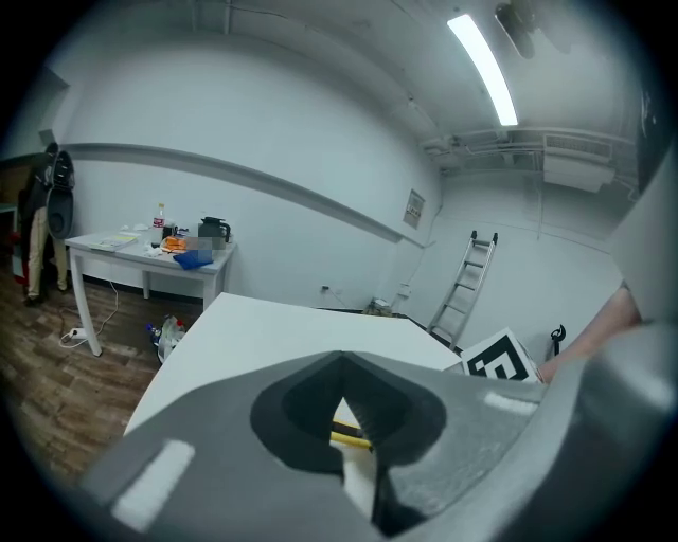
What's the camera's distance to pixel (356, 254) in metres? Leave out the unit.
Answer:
2.06
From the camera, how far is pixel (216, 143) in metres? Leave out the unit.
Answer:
0.97
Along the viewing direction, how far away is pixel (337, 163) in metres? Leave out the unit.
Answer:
1.53
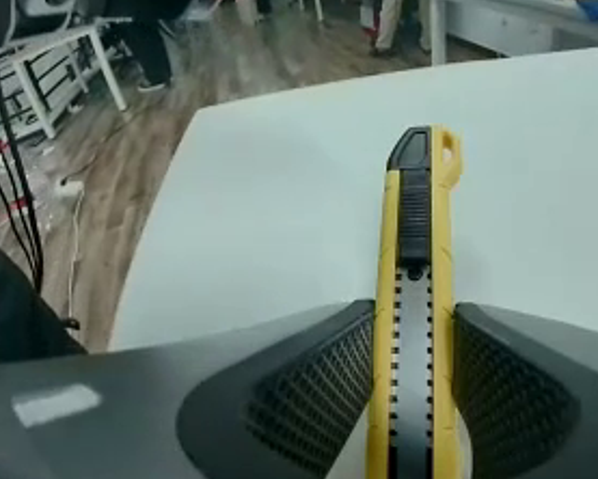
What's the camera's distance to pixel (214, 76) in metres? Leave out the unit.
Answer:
2.82
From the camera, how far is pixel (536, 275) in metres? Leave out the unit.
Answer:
0.14
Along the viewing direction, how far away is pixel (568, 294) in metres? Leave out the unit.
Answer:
0.12
